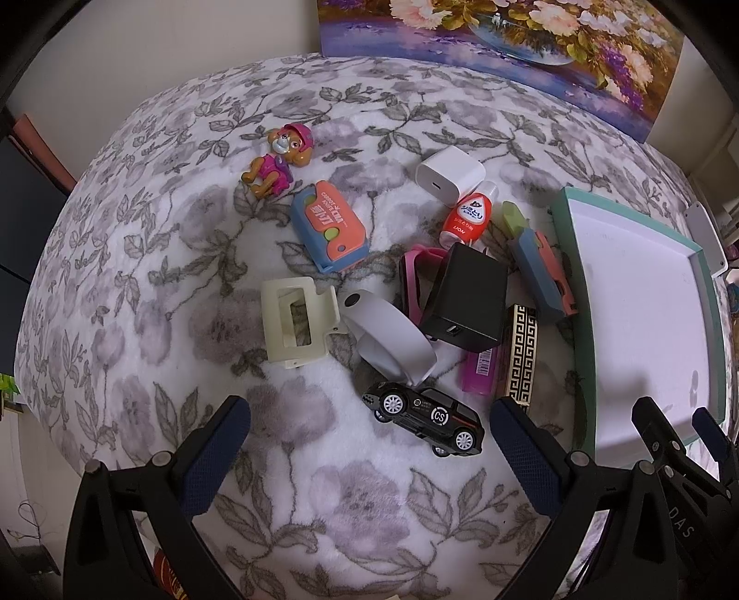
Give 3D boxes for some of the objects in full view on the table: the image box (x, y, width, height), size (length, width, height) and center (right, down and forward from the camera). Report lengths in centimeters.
1. blue and orange toy: [508, 227, 69, 96], [6.6, 3.7, 2.8], [11.8, -1.6, 17.3] cm

